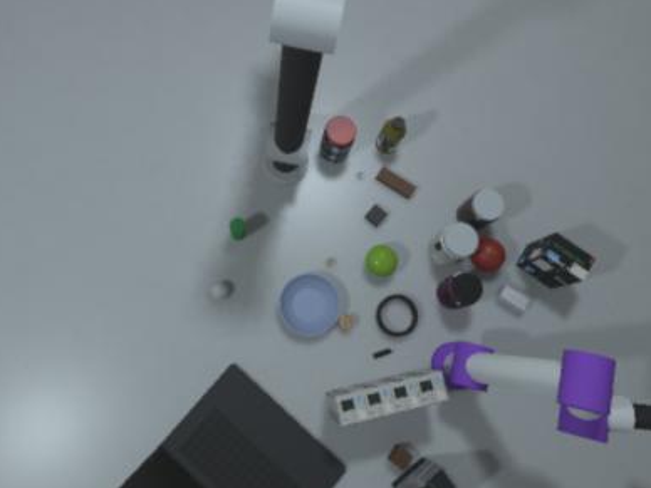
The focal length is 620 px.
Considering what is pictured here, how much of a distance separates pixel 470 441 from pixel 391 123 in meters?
0.732

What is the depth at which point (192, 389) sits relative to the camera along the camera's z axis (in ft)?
4.551

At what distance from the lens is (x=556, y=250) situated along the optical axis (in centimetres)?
137.2

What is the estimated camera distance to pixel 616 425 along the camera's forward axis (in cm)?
108.5

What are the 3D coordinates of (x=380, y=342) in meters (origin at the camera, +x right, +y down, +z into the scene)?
(0.124, 0.224, 1.450)

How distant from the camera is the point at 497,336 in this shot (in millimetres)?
1483

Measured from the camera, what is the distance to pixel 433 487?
124.3cm

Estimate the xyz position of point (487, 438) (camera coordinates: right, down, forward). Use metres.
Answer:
(0.359, 0.429, 1.439)

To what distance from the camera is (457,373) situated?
4.289 ft

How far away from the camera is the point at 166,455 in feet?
4.384

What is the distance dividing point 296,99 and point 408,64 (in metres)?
0.653

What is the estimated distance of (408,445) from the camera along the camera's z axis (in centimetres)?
141.7

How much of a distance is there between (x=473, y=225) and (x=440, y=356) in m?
0.309

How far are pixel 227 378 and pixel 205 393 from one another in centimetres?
5.5

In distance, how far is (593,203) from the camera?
1570mm

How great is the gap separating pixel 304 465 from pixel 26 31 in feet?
4.031

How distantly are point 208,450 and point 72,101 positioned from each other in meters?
0.870

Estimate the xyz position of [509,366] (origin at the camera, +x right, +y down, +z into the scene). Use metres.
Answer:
(0.337, 0.223, 1.178)
